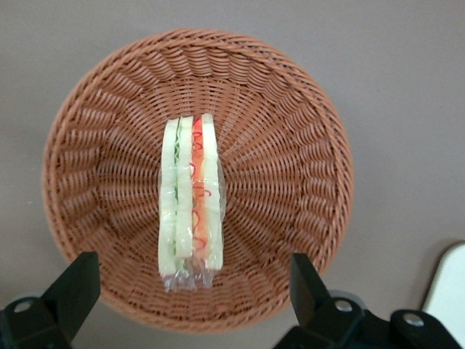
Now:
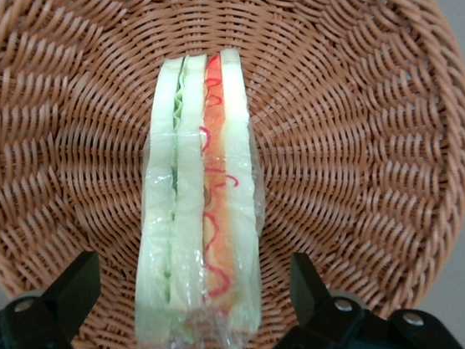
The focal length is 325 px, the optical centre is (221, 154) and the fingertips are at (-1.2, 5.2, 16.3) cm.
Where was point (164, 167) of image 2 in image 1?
[170, 187]
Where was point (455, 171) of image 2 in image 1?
[341, 184]
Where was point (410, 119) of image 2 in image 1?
[318, 152]
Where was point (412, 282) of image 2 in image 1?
[323, 253]
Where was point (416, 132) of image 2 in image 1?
[322, 160]
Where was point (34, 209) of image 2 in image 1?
[86, 215]
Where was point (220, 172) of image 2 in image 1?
[201, 188]
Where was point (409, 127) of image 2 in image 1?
[319, 157]
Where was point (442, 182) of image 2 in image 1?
[336, 190]
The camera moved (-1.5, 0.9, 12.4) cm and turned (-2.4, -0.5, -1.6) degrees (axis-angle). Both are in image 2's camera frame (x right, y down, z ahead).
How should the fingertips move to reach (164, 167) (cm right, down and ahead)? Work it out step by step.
Match in image 1: (170, 187)
Lens distortion: small
Corrected for the turn = (170, 187) rotated by (2.4, 0.5, 1.6) degrees = (172, 172)
Disparity in x = 172 − 164 = 8 px, too small to triangulate
Depth ≈ 14.6 cm
Right of the camera = (x − centre x) × depth / focal length = (164 − 221) × 14.6 / 325 = -2.6 cm
Down from the camera = (y − centre y) × depth / focal length = (167 − 154) × 14.6 / 325 = 0.6 cm
Offset = (right, down, depth) − fingertips = (-2.6, 0.6, 14.6) − (-1.2, 5.2, 16.3) = (-1.4, -4.6, -1.7) cm
Between the fingers? no
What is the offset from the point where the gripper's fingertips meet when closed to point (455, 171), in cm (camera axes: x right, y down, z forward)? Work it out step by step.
Match in image 1: (341, 184)
Lens distortion: small
Corrected for the turn = (341, 184) rotated by (2.4, 0.5, 1.6) degrees = (343, 174)
Disparity in x = 343 − 455 = -112 px
Pixels from centre = 343 − 221 = 122 px
Depth = (focal length × move right − pixels from centre × move ahead) / disparity = (325 × (-1.5) − 122 × 12.4) / (-112) = (-487.5 − 1512.8) / (-112) = -2000.3 / (-112) = 17.9 cm
Right of the camera = (x − centre x) × depth / focal length = (455 − 221) × 17.9 / 325 = 12.9 cm
Down from the camera = (y − centre y) × depth / focal length = (171 − 154) × 17.9 / 325 = 0.9 cm
Offset = (right, down, depth) − fingertips = (12.9, 0.9, 17.9) − (-1.2, 5.2, 16.3) = (14.1, -4.3, 1.6) cm
Between the fingers? no
